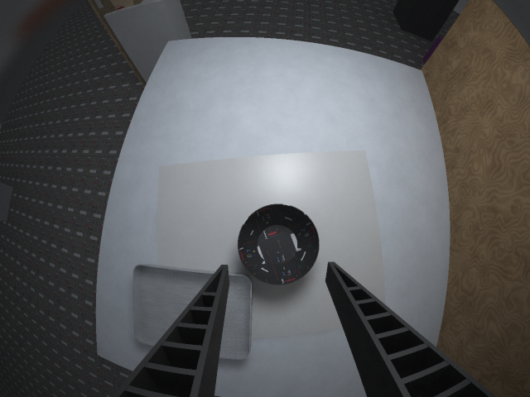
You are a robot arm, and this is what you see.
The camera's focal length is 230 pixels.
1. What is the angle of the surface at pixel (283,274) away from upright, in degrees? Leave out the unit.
32
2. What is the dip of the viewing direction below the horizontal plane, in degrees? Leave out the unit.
77
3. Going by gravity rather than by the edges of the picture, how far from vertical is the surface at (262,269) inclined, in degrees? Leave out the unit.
34
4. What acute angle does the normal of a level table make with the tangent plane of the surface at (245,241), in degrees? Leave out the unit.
27
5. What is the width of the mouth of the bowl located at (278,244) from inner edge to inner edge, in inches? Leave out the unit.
6.3
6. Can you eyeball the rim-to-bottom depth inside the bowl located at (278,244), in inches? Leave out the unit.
2.6
